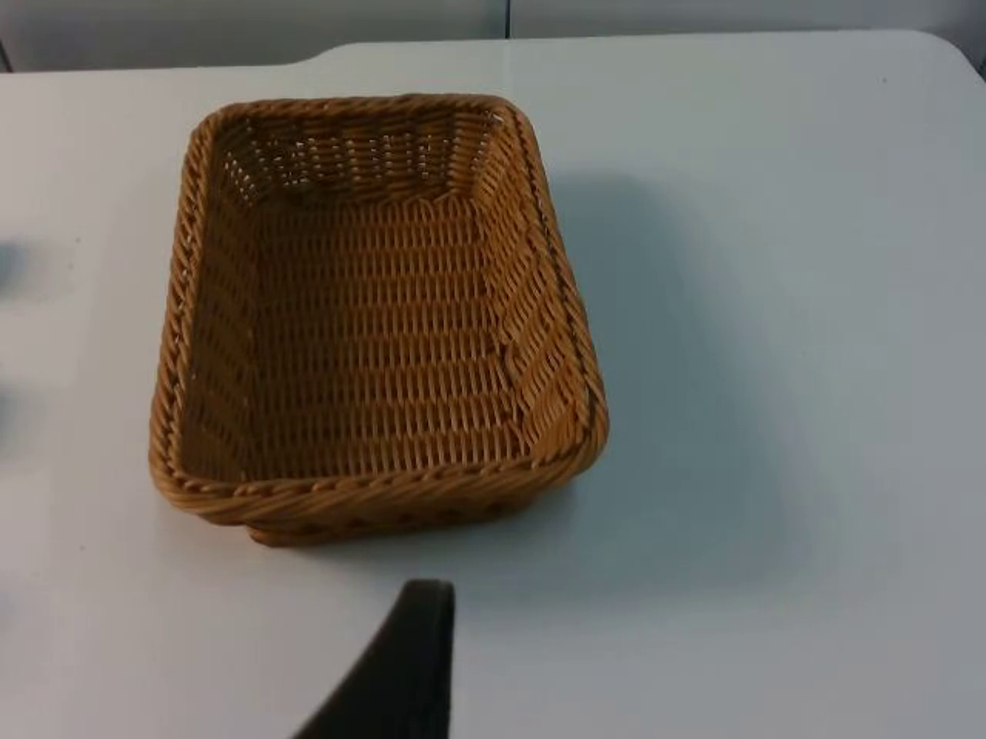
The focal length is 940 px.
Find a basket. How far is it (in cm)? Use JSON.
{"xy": [368, 316], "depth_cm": 53.4}
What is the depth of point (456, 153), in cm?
57.7
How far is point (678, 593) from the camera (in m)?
0.43
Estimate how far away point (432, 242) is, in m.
0.57
